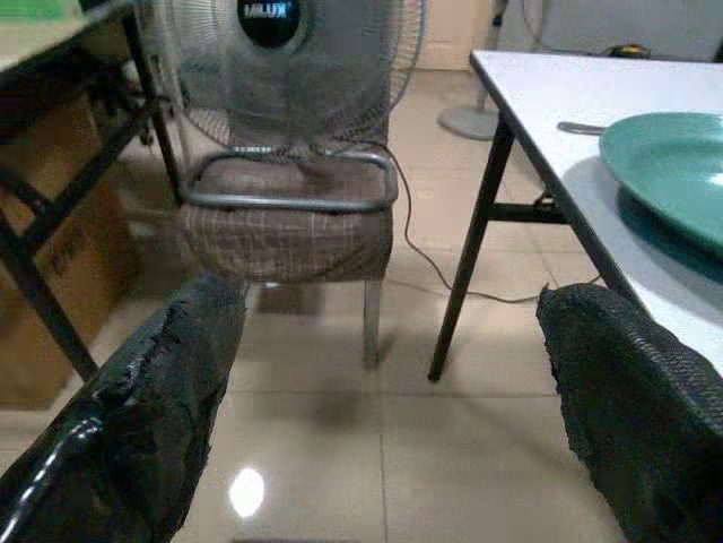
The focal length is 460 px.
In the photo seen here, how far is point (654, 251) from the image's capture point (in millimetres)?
297

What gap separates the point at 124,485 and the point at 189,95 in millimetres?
868

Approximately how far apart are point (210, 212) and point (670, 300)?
2.258 ft

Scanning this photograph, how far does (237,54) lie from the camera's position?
0.753 metres

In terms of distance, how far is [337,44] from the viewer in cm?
76.2

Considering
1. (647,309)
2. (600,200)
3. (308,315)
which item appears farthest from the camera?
(308,315)

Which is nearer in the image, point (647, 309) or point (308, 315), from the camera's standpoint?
point (647, 309)

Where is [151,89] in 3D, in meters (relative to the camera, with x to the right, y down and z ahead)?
(-0.456, -0.386, 1.001)

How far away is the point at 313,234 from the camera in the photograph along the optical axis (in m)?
0.760

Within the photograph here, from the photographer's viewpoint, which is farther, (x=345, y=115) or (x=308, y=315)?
(x=308, y=315)

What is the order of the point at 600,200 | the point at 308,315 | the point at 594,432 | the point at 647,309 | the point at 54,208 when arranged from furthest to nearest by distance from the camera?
1. the point at 308,315
2. the point at 54,208
3. the point at 600,200
4. the point at 647,309
5. the point at 594,432

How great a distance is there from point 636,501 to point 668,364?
0.023 m

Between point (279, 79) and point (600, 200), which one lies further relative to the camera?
point (279, 79)

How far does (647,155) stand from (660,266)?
12.6 cm

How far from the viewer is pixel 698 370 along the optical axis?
0.064m

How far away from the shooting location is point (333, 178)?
84.5cm

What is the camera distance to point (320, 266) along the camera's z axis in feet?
2.614

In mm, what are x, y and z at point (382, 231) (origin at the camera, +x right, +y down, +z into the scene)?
(38, -62, 799)

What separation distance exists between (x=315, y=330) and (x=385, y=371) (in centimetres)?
19.9

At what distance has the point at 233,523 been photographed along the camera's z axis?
2.624 ft

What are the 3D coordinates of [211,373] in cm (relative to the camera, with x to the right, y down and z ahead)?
(-2.7, 1.9, 8.3)

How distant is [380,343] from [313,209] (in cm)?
42.4

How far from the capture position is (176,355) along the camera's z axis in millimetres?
72
